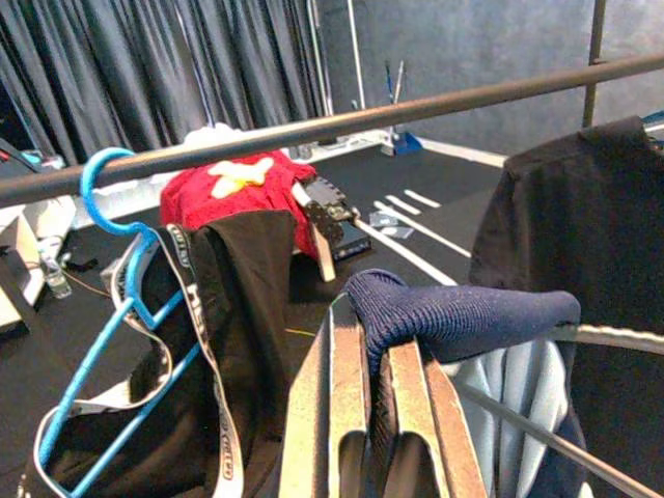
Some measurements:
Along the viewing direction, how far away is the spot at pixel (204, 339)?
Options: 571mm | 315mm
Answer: 315mm
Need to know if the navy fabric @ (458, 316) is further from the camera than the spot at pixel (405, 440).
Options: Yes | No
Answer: Yes
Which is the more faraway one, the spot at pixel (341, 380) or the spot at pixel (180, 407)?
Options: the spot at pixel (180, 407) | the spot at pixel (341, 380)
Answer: the spot at pixel (180, 407)
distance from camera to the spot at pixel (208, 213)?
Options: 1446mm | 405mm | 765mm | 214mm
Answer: 1446mm
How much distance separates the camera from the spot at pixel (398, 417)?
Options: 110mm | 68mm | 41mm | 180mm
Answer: 68mm
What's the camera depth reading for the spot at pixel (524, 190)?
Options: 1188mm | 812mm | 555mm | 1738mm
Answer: 555mm
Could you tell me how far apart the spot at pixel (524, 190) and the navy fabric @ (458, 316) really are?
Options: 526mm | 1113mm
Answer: 526mm
